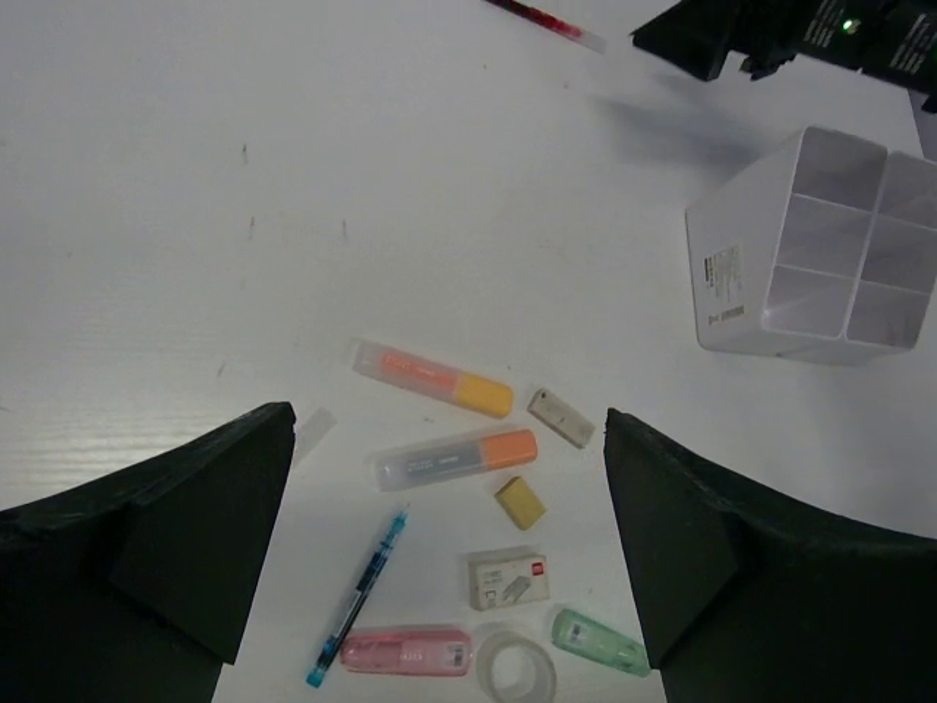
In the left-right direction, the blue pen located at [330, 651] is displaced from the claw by eight centimetres to the left.
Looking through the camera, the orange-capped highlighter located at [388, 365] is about forty centimetres away.
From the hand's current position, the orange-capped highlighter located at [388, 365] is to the left.
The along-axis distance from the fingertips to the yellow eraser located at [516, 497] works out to ten centimetres.
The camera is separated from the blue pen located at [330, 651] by thirty-five centimetres.
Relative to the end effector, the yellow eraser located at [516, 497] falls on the right.
